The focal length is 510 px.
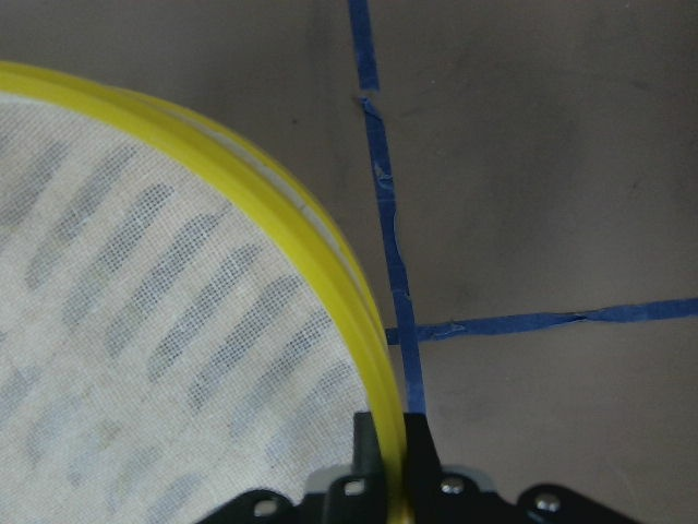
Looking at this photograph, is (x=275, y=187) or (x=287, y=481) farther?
(x=287, y=481)

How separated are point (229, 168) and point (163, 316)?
7.1 centimetres

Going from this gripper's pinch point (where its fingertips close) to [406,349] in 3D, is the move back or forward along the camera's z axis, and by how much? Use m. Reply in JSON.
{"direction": "forward", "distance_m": 0.128}

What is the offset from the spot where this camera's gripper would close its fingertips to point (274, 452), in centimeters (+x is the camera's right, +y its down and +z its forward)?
(-3.9, 0.9, 1.8)

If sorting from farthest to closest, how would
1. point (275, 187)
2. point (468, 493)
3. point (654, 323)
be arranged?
1. point (654, 323)
2. point (275, 187)
3. point (468, 493)

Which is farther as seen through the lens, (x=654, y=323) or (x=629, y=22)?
(x=654, y=323)

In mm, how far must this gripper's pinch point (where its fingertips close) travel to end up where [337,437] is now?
18

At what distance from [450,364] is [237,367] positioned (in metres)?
0.147

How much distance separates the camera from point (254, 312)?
0.554 ft

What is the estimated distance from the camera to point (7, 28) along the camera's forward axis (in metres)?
0.290

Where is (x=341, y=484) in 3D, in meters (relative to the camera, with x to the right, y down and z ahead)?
(-0.002, 0.050, 0.115)

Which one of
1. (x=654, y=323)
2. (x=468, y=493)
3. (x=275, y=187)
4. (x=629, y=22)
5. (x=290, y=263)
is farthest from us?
(x=654, y=323)

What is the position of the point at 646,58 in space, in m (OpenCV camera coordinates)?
(0.142, -0.098, 0.243)

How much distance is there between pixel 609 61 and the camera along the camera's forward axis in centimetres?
24.5

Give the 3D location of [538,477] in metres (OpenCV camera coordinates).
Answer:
(0.107, 0.123, 0.290)

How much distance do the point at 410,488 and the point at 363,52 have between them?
0.216m

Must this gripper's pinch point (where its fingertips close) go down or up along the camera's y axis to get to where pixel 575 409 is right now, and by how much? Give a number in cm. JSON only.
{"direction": "down", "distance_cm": 2.4}

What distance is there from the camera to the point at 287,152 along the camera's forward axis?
0.912ft

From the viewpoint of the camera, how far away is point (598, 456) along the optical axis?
282mm

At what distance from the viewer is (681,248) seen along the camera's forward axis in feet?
0.839

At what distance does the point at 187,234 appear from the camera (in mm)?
164

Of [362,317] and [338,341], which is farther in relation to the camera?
[338,341]

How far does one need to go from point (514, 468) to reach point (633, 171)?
0.574 ft

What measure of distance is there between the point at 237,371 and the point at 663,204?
0.221 m

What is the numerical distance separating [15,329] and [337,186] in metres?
0.162

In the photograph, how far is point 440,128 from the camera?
0.864ft

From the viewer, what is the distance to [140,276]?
17.1cm
